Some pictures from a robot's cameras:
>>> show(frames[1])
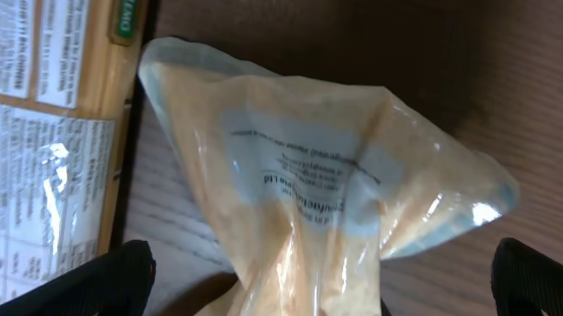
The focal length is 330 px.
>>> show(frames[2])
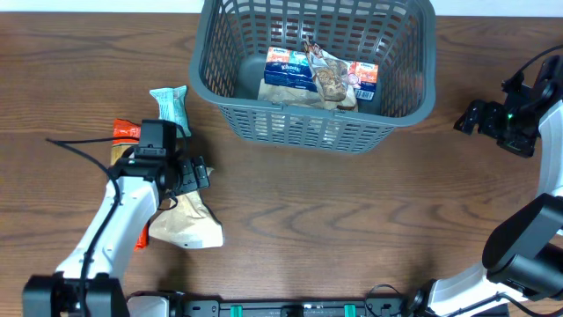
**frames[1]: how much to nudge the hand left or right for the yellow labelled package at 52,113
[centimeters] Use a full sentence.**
In the left-right direction, the yellow labelled package at 52,113 is displaced from the claw by 8.3 cm to the left.

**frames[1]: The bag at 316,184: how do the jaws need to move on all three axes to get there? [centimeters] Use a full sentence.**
My fingers reach the bag at 316,184 once I move 0.4 cm to the right, 1.3 cm up and 1.9 cm forward.

